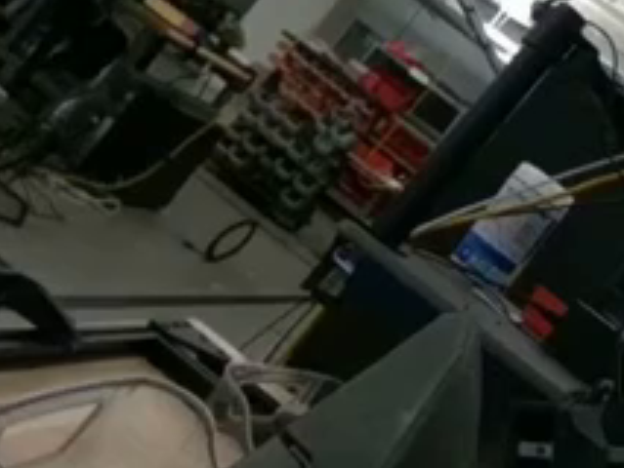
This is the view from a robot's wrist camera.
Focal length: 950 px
The spot at pixel (139, 235) and the spot at pixel (440, 42): distance in cm?
176 cm.
Of the spot at pixel (10, 320) and the spot at pixel (112, 244), which sits deeper in the scene?
The spot at pixel (112, 244).
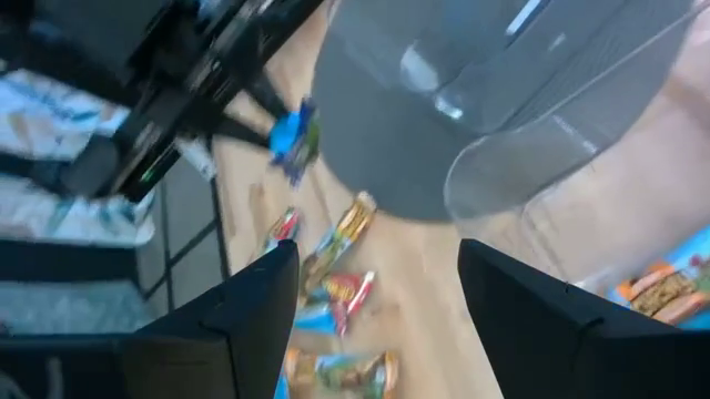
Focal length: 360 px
The spot at pixel (160, 84) and the spot at pixel (468, 40): distance in cm?
28 cm.
Of the spot at pixel (160, 84) and the spot at pixel (334, 120), which sits deeper in the scene?
The spot at pixel (334, 120).
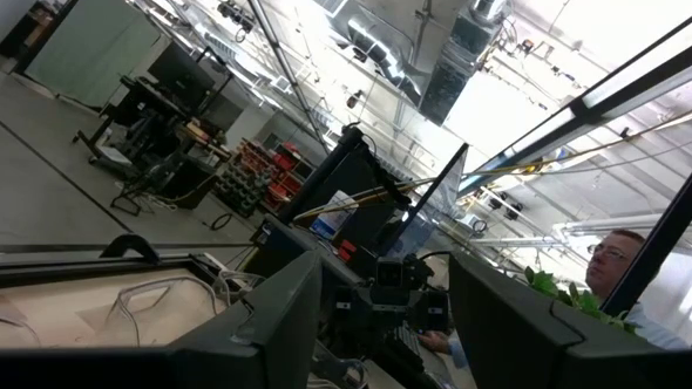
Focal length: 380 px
The spot at pixel (147, 99) and the spot at pixel (548, 247): distance in cm?
415 cm.
Of the spot at pixel (662, 24) and the spot at pixel (548, 247), which sits deeper in the scene?
The spot at pixel (548, 247).
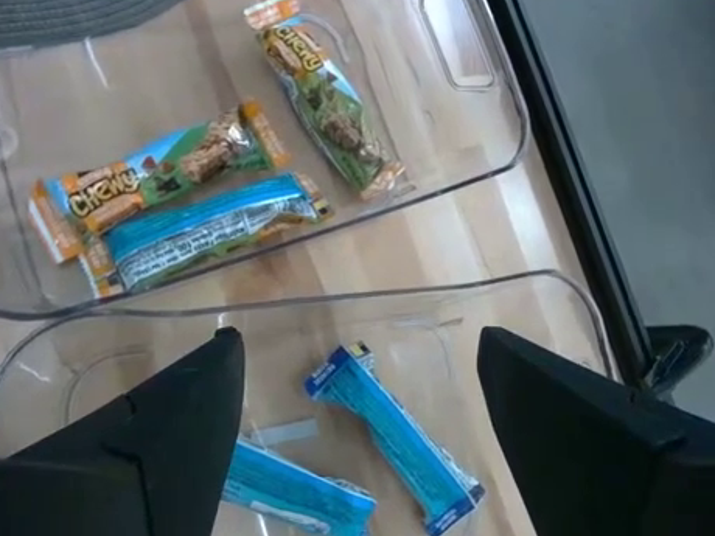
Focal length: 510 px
The spot at pixel (673, 25) and the spot at pixel (387, 115): distance in cm?
245 cm.
Of the spot at pixel (387, 115) and the spot at pixel (223, 229), which sits deeper in the scene?
The spot at pixel (387, 115).
